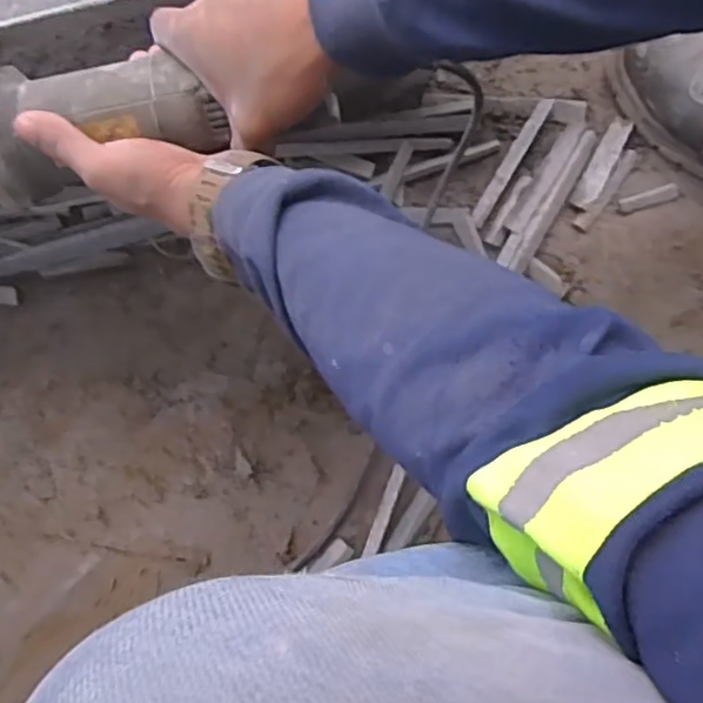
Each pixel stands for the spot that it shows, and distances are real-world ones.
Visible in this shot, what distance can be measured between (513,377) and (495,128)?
1.539 feet

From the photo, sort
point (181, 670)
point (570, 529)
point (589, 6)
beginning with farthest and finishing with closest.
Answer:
point (589, 6), point (570, 529), point (181, 670)

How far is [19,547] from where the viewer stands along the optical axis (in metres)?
0.595

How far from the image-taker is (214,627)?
136 millimetres

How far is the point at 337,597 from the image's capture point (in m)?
0.155

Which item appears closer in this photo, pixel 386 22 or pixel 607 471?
pixel 607 471

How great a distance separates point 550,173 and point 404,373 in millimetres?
441

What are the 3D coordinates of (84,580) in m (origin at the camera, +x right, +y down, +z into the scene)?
(-0.213, 0.182, 0.582)

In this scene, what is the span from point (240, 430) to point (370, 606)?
462mm

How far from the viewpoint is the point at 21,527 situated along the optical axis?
1.966 feet

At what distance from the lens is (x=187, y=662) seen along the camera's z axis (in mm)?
128

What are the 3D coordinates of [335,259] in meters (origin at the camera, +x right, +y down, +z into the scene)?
(-0.007, -0.039, 0.308)

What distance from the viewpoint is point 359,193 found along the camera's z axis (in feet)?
1.158

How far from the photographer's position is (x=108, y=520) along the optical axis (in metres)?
0.595

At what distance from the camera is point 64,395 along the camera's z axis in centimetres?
62.4

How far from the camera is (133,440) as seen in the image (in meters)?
0.611

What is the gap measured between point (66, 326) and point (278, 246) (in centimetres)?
37.7

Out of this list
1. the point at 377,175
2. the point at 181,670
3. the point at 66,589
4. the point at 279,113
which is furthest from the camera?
the point at 377,175

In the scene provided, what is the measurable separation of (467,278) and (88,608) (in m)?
0.447

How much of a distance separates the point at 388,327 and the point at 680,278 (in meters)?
0.446

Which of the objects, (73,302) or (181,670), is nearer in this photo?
(181,670)

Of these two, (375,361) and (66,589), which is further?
(66,589)

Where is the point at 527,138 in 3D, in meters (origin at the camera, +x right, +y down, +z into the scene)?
(0.157, -0.190, 0.651)
